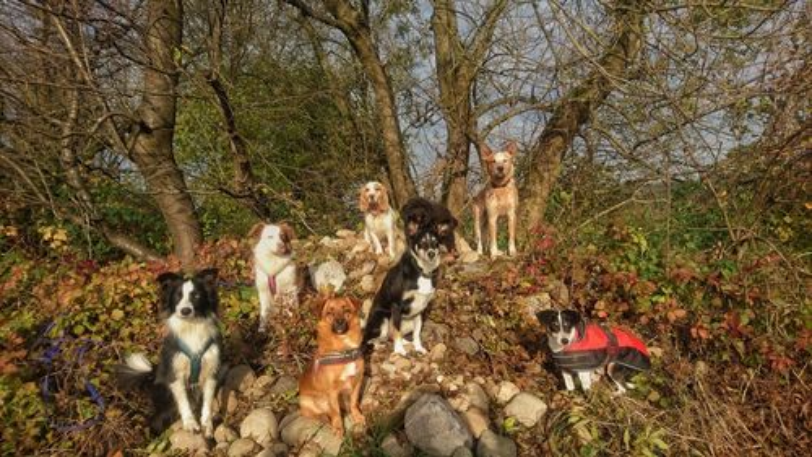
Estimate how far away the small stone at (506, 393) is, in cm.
405.1
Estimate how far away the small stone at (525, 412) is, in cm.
382.4
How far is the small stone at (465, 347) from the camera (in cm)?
461.3
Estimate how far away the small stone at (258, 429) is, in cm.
380.9
